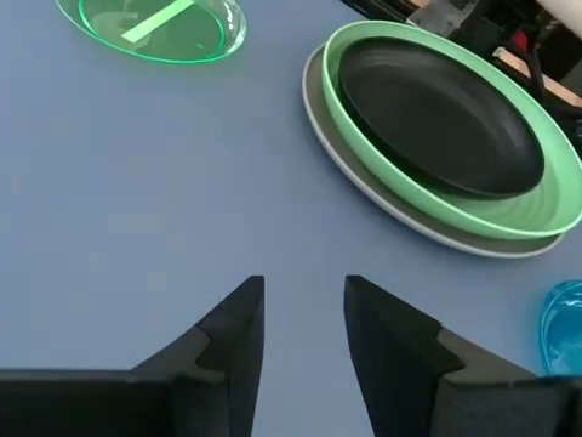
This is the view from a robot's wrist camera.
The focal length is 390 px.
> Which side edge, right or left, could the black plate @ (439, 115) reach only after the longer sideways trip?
left
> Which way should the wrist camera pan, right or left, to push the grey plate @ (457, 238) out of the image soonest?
left
